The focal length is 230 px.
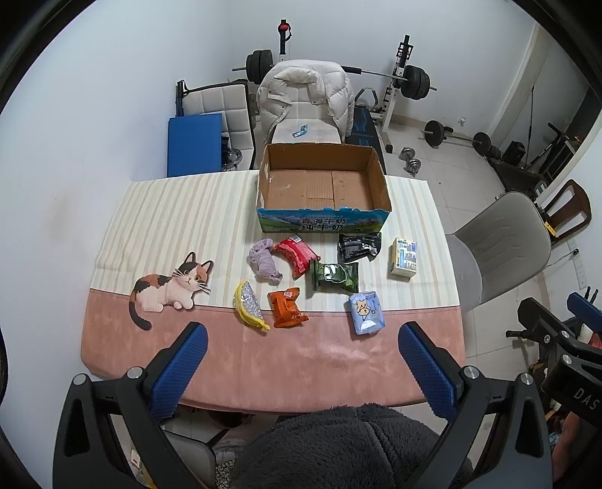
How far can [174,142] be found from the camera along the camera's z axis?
3.160ft

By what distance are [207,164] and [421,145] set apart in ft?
6.633

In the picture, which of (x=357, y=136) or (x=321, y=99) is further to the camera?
(x=357, y=136)

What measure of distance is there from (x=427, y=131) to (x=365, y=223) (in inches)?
81.18

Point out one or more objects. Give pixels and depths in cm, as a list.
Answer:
- table (320,372): 48.0 cm
- blue tissue pack (366,312): 51.7 cm
- black packet (358,246): 60.4 cm
- open cardboard box (323,184): 70.6 cm
- pale tissue pack (405,258): 56.7 cm
- yellow pouch (248,305): 51.0 cm

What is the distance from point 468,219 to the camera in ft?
5.090

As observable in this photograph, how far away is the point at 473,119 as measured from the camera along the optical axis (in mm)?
1769

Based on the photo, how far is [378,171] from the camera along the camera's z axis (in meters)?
0.626

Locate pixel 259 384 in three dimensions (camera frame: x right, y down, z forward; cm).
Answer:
(-9.8, 30.4, 46.3)

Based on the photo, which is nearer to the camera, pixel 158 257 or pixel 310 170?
pixel 158 257

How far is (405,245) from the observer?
0.583 meters

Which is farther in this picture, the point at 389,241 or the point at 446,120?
the point at 446,120

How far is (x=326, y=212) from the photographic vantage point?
545 millimetres

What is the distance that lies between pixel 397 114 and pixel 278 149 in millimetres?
2085

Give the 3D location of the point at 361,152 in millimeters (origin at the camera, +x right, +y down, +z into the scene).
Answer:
(186, -319, 659)

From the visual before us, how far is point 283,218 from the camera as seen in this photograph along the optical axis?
569mm

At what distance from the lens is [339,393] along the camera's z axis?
0.458m

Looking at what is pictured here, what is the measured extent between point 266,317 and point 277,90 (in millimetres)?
1334
